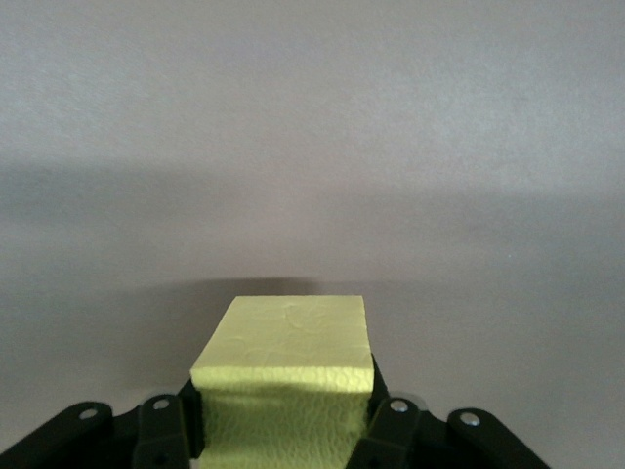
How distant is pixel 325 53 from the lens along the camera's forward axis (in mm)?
197

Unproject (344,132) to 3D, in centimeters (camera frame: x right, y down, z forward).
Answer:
(1.6, -5.8, 20.7)

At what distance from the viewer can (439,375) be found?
0.807 feet

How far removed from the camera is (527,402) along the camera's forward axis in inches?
10.12

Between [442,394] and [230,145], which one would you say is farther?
[442,394]

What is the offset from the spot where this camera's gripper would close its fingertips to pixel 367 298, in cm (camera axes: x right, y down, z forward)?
(4.2, -2.6, 6.5)

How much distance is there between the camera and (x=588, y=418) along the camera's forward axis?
0.869 feet

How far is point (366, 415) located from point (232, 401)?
0.044 m

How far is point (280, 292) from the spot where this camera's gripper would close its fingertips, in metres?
0.067

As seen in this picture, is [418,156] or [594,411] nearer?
[418,156]

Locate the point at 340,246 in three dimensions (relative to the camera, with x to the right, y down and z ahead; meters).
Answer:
(0.014, 0.005, 0.220)

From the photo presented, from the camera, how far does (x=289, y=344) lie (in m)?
0.137

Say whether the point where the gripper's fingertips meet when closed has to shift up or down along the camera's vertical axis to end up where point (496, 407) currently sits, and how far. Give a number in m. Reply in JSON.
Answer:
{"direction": "down", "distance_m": 0.053}

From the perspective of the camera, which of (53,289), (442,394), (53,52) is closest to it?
(53,52)

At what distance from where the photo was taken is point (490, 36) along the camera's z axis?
203mm

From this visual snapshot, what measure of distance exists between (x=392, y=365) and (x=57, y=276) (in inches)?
8.05

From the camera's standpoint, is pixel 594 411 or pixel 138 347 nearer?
pixel 138 347

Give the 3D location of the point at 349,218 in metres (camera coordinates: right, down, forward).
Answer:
(0.019, -0.012, 0.217)

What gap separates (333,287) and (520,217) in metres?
0.121

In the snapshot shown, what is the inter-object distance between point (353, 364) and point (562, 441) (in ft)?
0.788

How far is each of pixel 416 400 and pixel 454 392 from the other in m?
0.027

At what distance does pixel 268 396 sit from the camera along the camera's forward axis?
0.124 meters

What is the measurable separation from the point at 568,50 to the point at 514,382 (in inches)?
8.12

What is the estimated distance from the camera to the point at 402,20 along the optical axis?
0.197 m

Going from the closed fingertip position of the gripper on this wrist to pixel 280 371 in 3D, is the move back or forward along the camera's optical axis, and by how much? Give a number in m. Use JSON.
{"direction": "back", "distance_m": 0.042}

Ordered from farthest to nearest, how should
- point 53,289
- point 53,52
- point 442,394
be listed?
point 442,394
point 53,289
point 53,52

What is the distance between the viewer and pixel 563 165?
0.222 metres
